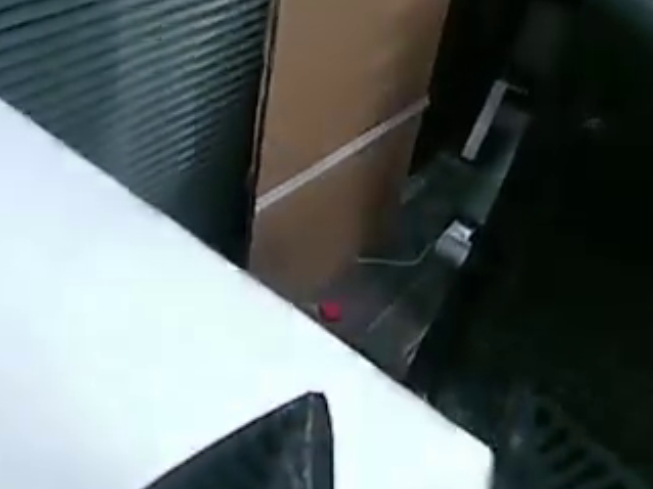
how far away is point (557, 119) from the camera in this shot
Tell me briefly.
55.6 centimetres.
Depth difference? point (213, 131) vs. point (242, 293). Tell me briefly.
Estimated 79.4 centimetres.
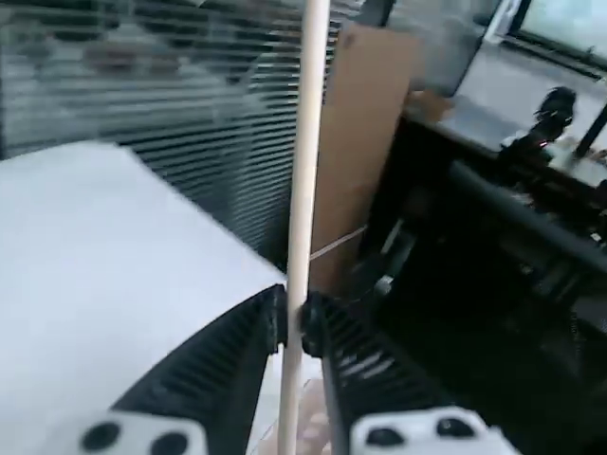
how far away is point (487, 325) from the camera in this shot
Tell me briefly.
64.0 centimetres.
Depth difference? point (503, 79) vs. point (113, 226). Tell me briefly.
Estimated 145.1 centimetres.
